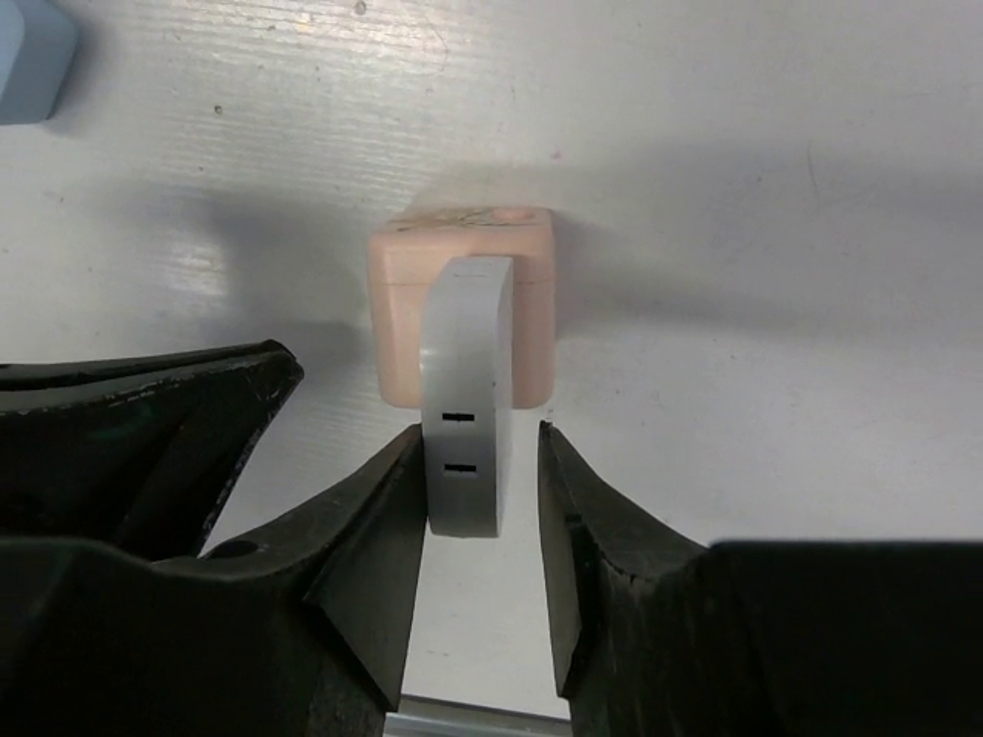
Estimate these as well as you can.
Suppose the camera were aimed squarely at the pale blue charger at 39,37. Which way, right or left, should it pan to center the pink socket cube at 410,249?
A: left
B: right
B
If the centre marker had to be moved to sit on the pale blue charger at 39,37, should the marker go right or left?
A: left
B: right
A
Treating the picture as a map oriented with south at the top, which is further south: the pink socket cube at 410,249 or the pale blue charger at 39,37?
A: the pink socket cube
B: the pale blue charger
B
